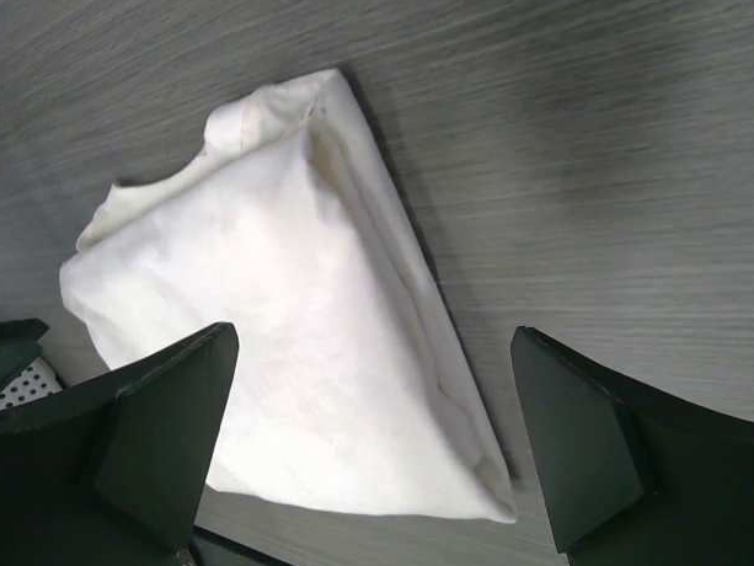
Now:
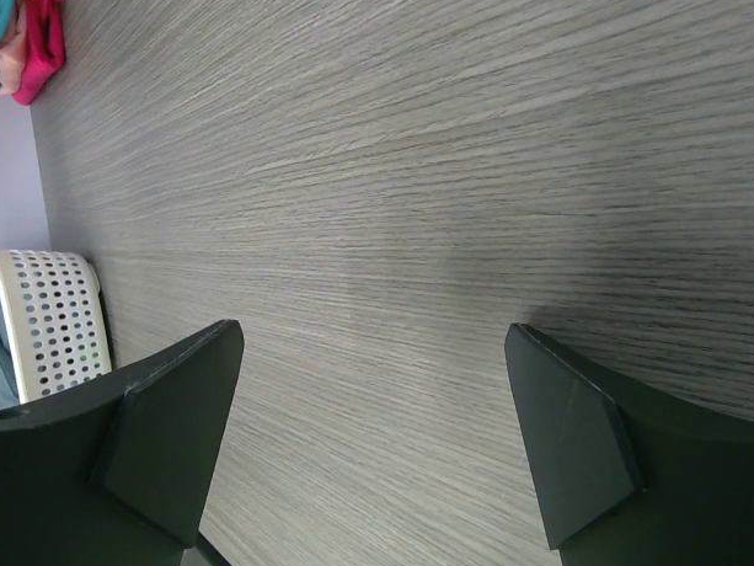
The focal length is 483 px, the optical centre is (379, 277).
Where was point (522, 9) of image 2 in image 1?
[476, 256]
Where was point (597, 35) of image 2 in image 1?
[528, 283]
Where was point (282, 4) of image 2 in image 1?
hidden
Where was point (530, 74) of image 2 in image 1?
[487, 294]
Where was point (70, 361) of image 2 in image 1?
hidden
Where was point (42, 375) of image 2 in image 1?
hidden
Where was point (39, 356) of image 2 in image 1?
hidden
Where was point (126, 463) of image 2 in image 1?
on the gripper
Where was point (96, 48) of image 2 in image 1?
out of view
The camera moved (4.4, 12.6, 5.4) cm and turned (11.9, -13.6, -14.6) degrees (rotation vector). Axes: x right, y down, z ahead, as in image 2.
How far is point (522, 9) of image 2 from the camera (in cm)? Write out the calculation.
In image 1: (476, 256)
Lens distortion: small
Corrected for the turn = (476, 256) rotated by (-11.9, 13.6, 14.6) degrees = (595, 402)
Disparity in y = 402 - 9 = 393 px
Pixels from centre = 402 - 277 = 125 px
Depth = (focal length * move down - pixels from centre * move ahead) / disparity = (483 * 12.6 - 125 * 5.4) / 393 = (6085.8 - 675) / 393 = 5410.8 / 393 = 13.8 cm
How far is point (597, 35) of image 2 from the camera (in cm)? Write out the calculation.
In image 1: (528, 283)
Lens distortion: small
Corrected for the turn = (528, 283) rotated by (-11.9, 13.6, 14.6) degrees = (652, 451)
Disparity in y = 451 - 35 = 416 px
Pixels from centre = 451 - 277 = 174 px
Depth = (focal length * move down - pixels from centre * move ahead) / disparity = (483 * 12.6 - 174 * 5.4) / 416 = (6085.8 - 939.6) / 416 = 5146.2 / 416 = 12.4 cm
